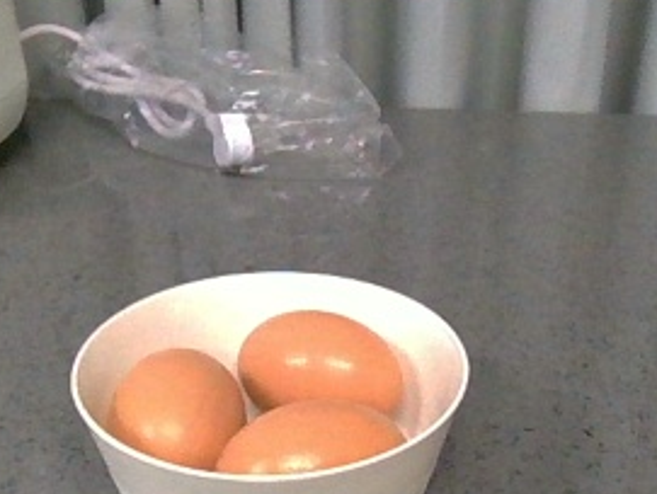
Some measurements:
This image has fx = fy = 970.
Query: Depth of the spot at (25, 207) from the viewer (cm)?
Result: 54.8 cm
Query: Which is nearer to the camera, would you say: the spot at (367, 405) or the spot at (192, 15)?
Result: The spot at (367, 405)
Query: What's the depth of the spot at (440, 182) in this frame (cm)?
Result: 58.5 cm
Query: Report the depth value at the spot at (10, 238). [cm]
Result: 50.4 cm
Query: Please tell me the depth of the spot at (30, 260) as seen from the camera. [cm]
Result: 47.8 cm
